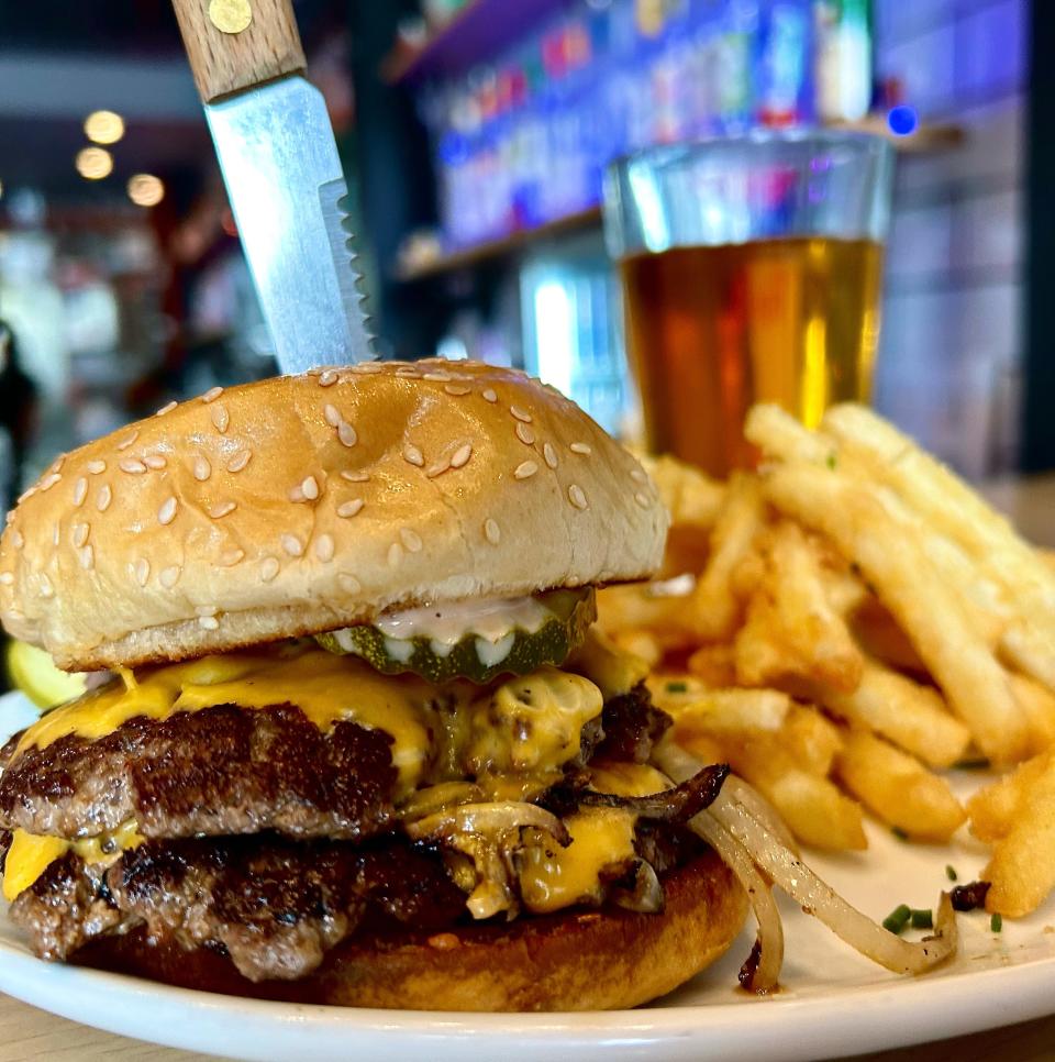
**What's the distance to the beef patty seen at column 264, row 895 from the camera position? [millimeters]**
254 millimeters

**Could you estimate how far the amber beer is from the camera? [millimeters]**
481 millimeters

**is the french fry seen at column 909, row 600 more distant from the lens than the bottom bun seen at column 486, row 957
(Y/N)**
Y

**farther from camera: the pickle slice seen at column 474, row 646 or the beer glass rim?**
the beer glass rim

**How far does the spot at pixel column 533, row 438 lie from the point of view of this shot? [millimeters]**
285 millimeters

